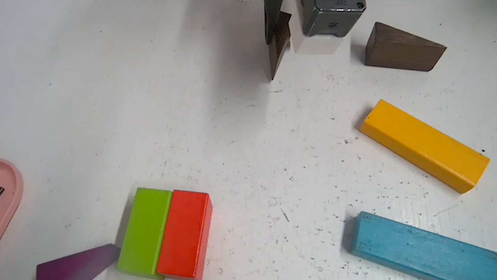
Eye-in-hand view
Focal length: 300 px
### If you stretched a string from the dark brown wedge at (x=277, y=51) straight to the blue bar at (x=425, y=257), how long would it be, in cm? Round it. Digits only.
20

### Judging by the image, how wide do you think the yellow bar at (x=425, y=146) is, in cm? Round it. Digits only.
3

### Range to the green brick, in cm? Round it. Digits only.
23

